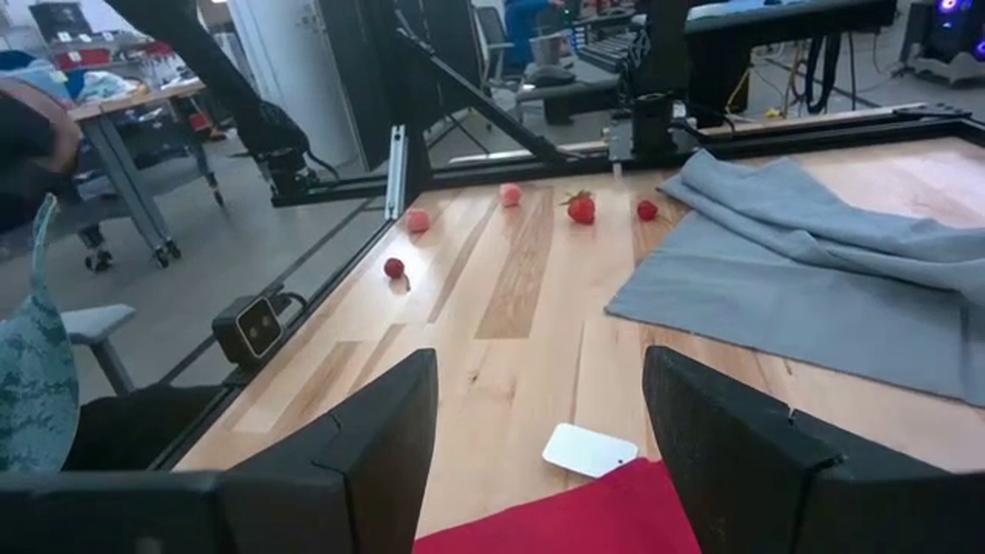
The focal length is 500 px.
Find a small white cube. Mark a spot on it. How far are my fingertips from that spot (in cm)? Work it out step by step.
Where the fingertips would meet: pixel (542, 364), depth ≈ 10.9 cm
Small white cube: pixel (587, 451), depth ≈ 29.1 cm
Ahead = object depth - fingertip depth = 29.1 - 10.9 = 18.2 cm
Right of the fingertips ≈ 4.4 cm
Down from the fingertips ≈ 8.2 cm
Distance = √(ahead² + right² + down²) = √(18.2² + 4.4² + 8.2²) = 20.4 cm
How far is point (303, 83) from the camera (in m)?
3.760
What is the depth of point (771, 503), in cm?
6.4
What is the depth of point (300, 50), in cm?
368.1
